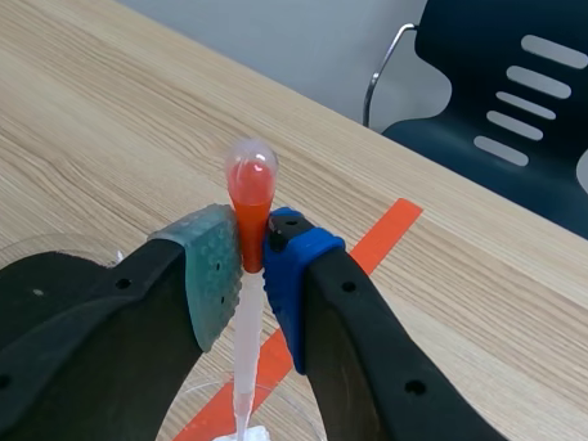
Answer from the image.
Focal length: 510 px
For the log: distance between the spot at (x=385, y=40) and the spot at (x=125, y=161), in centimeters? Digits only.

81.2

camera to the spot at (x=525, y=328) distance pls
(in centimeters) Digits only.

30.2

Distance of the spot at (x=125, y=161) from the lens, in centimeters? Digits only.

36.1

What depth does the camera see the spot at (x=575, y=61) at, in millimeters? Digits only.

820

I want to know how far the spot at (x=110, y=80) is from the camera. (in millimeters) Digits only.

438

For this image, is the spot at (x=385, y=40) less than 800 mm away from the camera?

No

